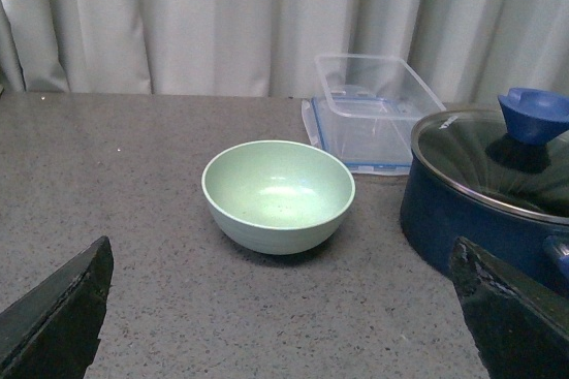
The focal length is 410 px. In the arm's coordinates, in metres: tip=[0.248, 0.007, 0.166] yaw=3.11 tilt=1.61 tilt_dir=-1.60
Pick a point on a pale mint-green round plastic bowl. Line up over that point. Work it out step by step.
Pale mint-green round plastic bowl: pixel (278, 195)
Going straight down, the gripper lands: below the picture
Offset right in the picture ~ 0.028 m
Offset up in the picture ~ 0.286 m
Picture right, in the arm's axes = (cos(yaw), sin(yaw)) = (cos(3.11), sin(3.11)) = (-1.000, 0.032)
Picture up, in the arm's axes = (-sin(yaw), cos(yaw)) = (-0.032, -1.000)
Move = offset right * picture right + offset up * picture up = 0.028 * (-1.000, 0.032) + 0.286 * (-0.032, -1.000) = (-0.037, -0.285) m
Goal = tip + move = (0.248, 0.007) + (-0.037, -0.285) = (0.211, -0.278) m
Length of the move = sqrt((-0.037)**2 + (-0.285)**2) = 0.287 m
Lined up before the move (within 0.02 m)? 0.287 >= 0.02, so no
